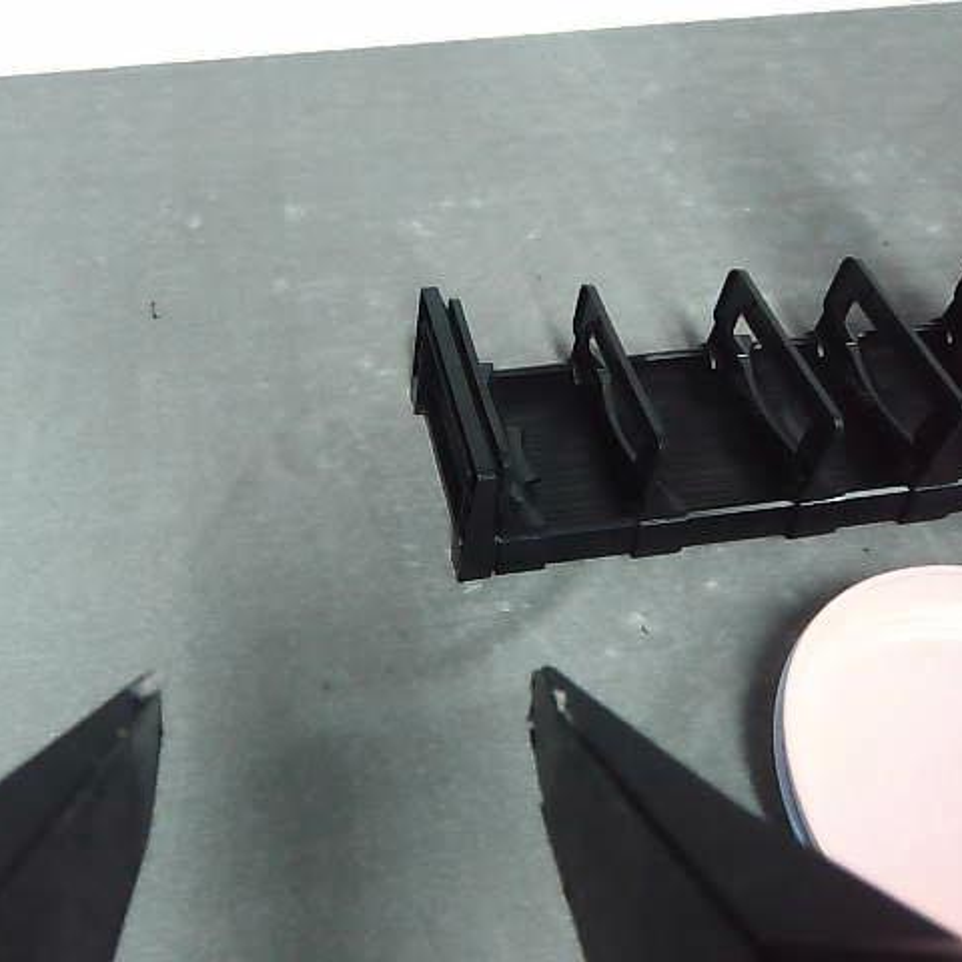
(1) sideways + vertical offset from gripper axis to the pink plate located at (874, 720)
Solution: 0.216 m right; 0.153 m down
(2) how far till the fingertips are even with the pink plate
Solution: 0.214 m
